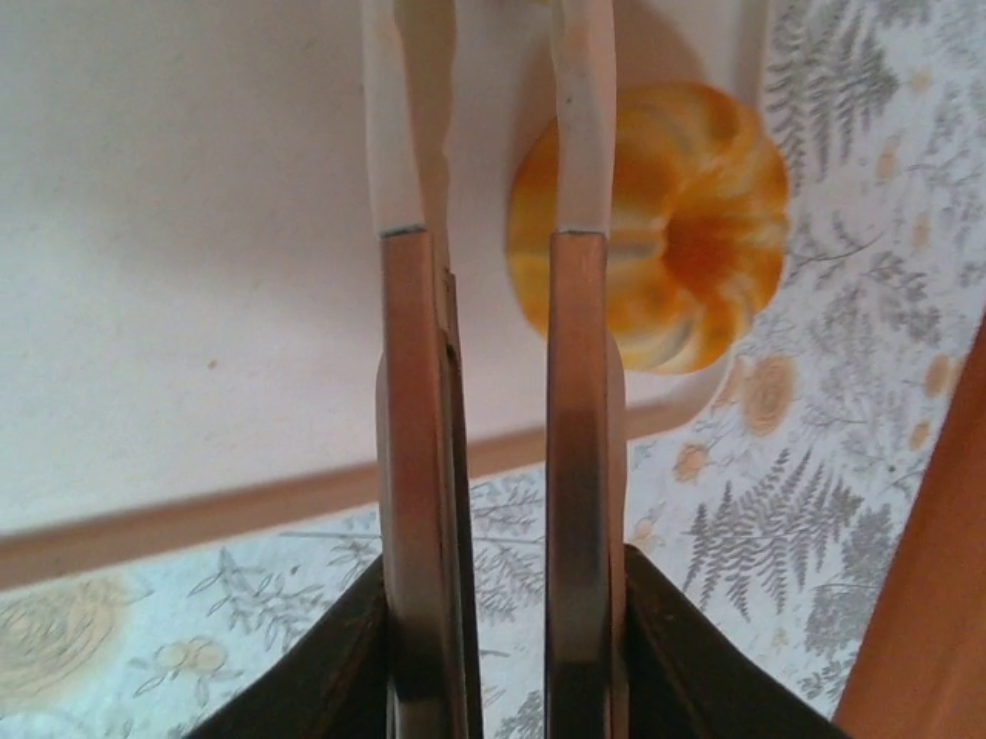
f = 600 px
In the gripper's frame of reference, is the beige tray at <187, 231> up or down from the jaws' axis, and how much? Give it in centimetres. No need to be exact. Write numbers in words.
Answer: Four centimetres up
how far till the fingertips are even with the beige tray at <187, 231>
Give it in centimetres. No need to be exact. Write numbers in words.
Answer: Seven centimetres
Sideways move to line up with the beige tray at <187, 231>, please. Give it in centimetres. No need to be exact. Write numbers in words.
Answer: Eight centimetres left
